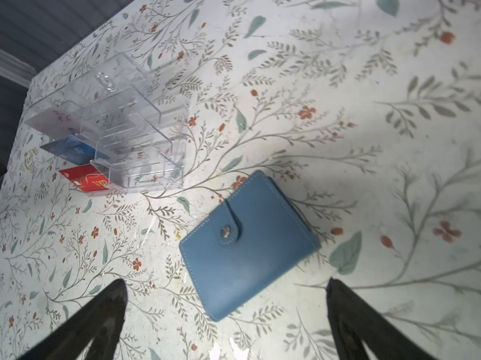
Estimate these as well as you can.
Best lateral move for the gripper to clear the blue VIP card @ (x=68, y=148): right.
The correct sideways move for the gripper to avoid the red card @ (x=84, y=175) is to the right.
